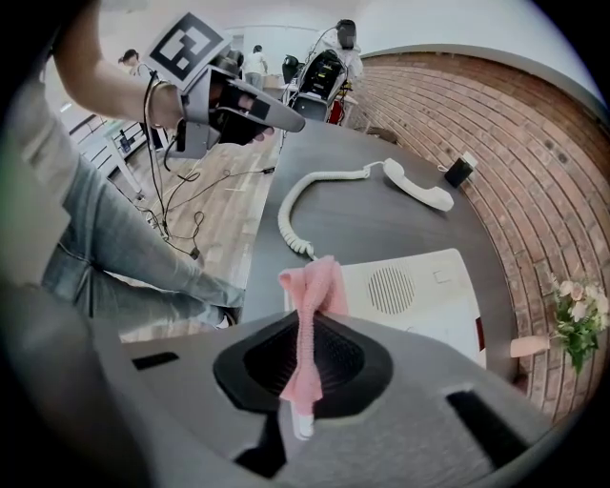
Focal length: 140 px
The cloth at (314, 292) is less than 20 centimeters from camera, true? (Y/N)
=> Y.
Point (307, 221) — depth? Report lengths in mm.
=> 195 millimeters.
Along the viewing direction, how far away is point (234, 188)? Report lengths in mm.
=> 1210 millimeters.
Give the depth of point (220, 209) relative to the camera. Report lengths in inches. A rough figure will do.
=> 42 inches.
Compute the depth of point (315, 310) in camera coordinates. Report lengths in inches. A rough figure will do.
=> 4 inches.
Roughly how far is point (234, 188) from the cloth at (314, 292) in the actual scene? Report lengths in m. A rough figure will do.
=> 1.40 meters.
